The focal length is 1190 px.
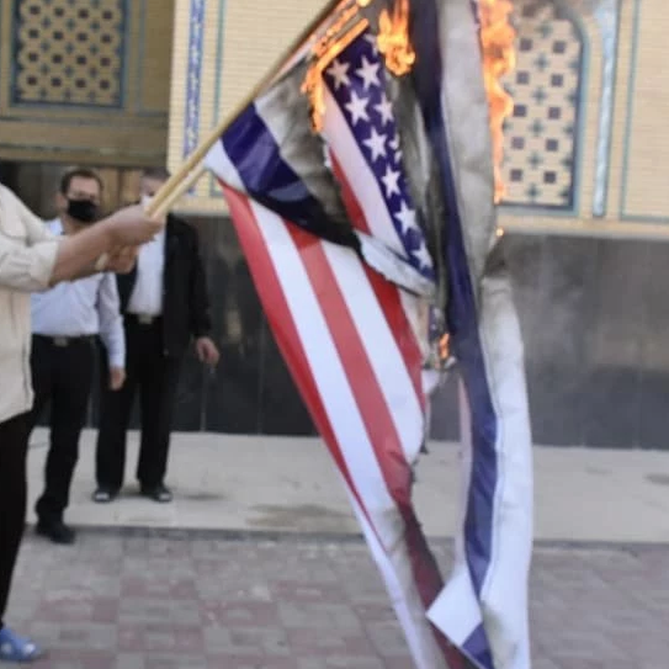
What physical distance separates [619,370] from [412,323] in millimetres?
6710

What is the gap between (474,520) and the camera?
3127 mm

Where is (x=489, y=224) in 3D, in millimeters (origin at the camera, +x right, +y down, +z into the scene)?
(420, -297, 3276)

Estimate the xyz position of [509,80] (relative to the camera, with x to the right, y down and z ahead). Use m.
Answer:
(1.40, -2.03, 9.70)

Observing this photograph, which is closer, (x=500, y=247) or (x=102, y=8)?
(x=500, y=247)

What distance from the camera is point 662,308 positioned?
987 centimetres

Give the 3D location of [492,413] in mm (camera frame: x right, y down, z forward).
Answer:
(412, 207, 3161)

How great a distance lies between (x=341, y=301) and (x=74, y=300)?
2.78m

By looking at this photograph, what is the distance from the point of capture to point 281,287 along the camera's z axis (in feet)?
11.5

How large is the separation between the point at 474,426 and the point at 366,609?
94.7 inches

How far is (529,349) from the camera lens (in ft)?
31.9

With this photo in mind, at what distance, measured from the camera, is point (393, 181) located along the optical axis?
3.47 m

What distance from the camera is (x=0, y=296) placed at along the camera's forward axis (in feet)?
13.0

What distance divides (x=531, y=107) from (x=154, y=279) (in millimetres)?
4114

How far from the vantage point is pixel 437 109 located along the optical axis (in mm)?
3349

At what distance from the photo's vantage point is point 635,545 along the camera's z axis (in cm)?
684

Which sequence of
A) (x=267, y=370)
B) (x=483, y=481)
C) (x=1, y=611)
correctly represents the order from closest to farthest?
(x=483, y=481), (x=1, y=611), (x=267, y=370)

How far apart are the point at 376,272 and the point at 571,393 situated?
6.64 m

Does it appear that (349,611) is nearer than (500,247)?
No

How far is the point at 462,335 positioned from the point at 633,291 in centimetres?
688

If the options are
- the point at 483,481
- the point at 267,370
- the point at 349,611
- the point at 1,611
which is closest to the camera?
the point at 483,481

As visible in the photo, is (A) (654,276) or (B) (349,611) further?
(A) (654,276)

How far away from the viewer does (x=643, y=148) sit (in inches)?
387
